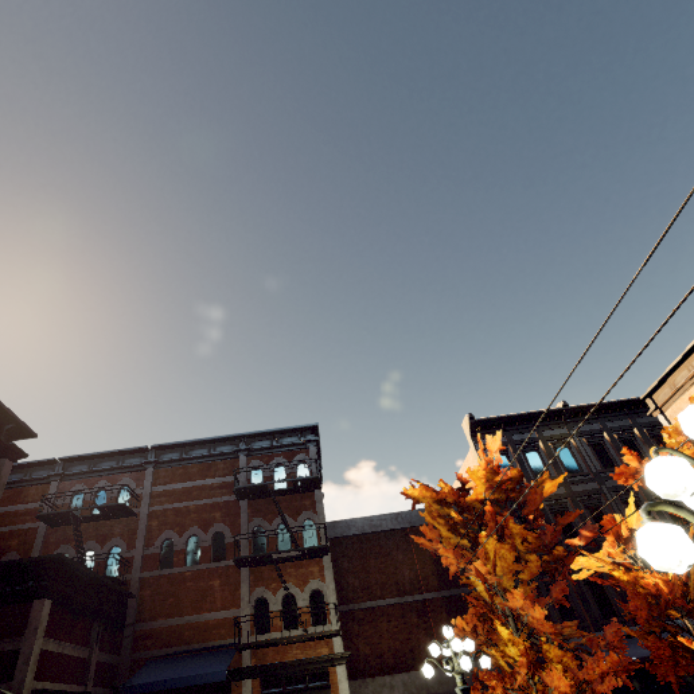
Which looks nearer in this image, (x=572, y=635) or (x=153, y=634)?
(x=572, y=635)

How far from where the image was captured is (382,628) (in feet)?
53.2

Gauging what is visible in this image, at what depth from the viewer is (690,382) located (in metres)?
18.4

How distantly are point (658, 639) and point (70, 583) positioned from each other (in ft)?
49.1

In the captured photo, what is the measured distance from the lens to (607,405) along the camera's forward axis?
77.3 ft

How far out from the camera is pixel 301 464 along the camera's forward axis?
1816cm

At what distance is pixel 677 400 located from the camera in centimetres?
1919

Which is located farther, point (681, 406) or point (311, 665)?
point (681, 406)

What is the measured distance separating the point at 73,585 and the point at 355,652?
33.6ft

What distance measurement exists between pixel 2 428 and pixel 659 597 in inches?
680

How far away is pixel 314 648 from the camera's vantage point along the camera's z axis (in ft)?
44.9

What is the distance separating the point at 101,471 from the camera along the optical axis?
17.5 metres

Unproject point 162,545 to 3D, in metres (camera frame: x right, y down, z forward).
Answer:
(-7.20, 7.71, 15.77)

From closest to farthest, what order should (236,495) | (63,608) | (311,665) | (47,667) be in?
(47,667) < (63,608) < (311,665) < (236,495)

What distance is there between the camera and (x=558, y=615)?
57.8 ft

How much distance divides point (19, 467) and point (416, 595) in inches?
692

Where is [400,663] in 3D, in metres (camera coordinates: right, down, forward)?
(1.88, 11.66, 15.49)

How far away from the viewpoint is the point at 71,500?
16860mm

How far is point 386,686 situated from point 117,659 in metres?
9.21

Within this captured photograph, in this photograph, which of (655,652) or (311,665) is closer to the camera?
(655,652)

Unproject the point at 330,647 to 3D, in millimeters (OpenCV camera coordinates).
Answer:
(-608, 9915, 13716)

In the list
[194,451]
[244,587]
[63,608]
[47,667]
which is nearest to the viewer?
[47,667]

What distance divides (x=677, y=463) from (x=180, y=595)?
1656 cm
